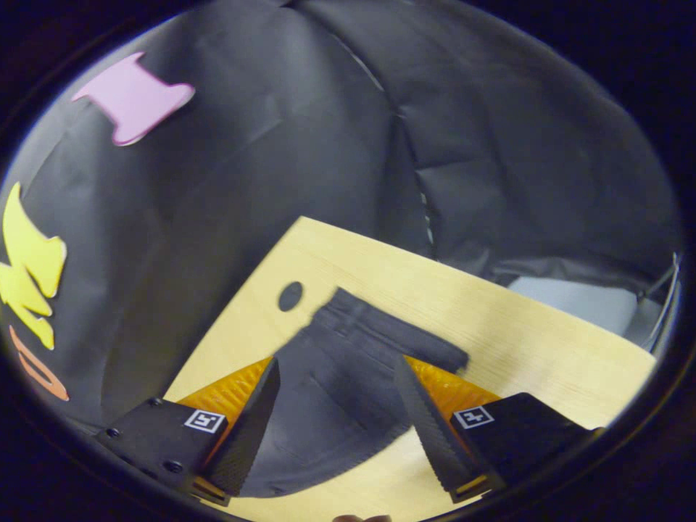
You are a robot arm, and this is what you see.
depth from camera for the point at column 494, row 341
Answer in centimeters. 17 cm
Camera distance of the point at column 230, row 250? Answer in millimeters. 422 mm
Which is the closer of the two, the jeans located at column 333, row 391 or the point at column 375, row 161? the jeans located at column 333, row 391
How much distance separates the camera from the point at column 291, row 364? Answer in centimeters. 25 cm
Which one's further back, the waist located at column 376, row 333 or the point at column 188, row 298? the point at column 188, row 298
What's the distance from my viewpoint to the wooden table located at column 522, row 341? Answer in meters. 0.15 m
